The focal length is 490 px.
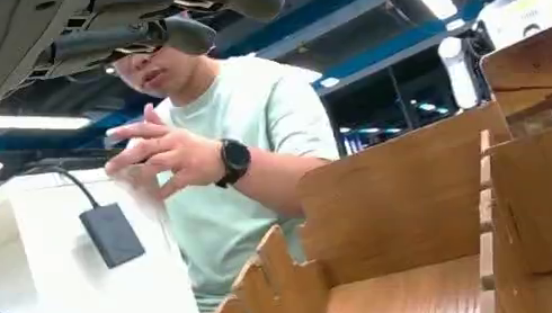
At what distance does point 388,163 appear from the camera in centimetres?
23.2

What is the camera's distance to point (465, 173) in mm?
215

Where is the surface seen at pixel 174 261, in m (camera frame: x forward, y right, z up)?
(0.648, -0.137, -0.142)

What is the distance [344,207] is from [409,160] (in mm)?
41

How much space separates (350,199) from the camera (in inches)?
9.59

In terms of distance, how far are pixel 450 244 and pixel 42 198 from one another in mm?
452

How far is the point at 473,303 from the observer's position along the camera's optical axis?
0.189 metres

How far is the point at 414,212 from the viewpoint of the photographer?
22.9 centimetres

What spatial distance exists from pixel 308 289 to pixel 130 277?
41.0 cm

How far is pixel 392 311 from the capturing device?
20.9 cm

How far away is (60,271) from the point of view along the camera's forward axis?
1.692ft

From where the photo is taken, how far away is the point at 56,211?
53.5 cm

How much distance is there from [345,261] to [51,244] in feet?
1.275

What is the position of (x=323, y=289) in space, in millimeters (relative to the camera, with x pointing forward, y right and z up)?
(245, 24, -68)

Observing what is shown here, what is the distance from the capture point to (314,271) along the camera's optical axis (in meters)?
0.245

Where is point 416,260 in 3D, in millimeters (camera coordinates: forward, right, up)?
(231, 67, -50)
